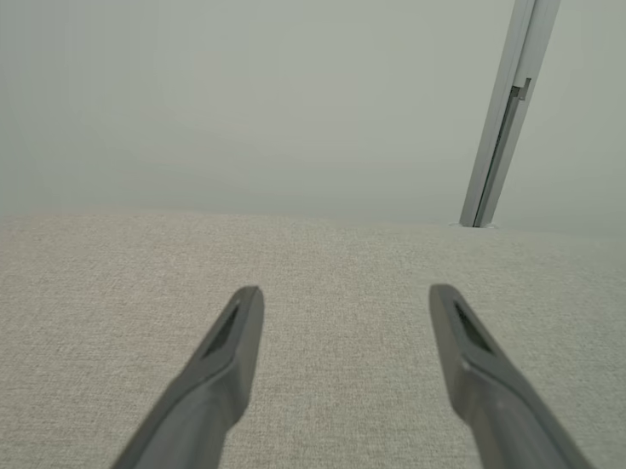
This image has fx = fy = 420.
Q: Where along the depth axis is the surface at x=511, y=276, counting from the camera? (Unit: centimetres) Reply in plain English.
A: From where the picture was taken, the surface at x=511, y=276 is about 35.3 centimetres away.
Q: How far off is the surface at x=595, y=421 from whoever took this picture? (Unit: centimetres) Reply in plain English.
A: The camera sees the surface at x=595, y=421 at a depth of 21.5 centimetres.
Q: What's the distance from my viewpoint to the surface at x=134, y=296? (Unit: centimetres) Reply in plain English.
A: Seen from the camera, the surface at x=134, y=296 lies at a depth of 31.5 centimetres.
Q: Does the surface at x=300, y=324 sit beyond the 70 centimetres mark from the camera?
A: No.
